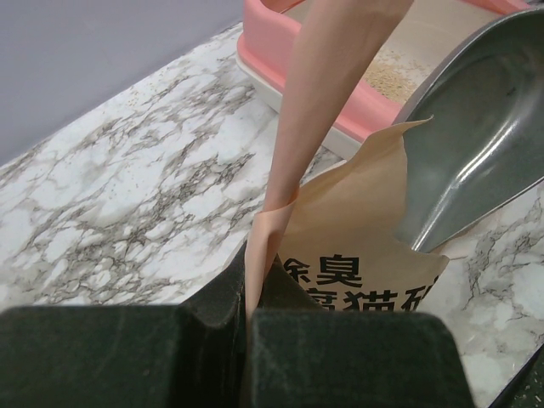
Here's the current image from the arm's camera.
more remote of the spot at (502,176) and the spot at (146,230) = The spot at (146,230).
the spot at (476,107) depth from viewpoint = 17.7 centimetres.
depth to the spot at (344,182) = 12.9 centimetres.
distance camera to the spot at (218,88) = 57.7 centimetres.
